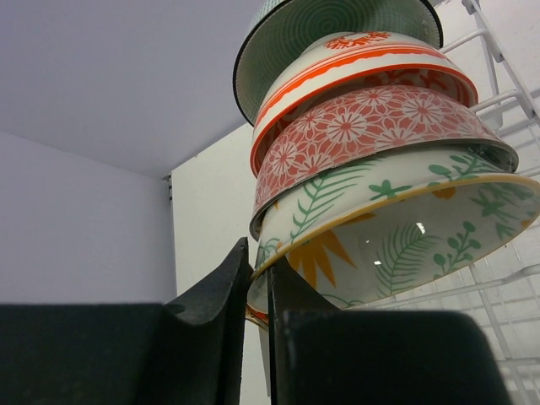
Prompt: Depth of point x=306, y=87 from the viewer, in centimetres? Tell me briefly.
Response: Along the camera's viewing axis, point x=306, y=87 is 12.8 cm out.

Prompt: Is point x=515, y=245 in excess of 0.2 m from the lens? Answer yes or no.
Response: Yes

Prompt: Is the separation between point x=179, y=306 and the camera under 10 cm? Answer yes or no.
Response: Yes

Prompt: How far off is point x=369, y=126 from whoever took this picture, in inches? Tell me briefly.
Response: From the viewpoint of this photo, point x=369, y=126 is 4.3 in away.

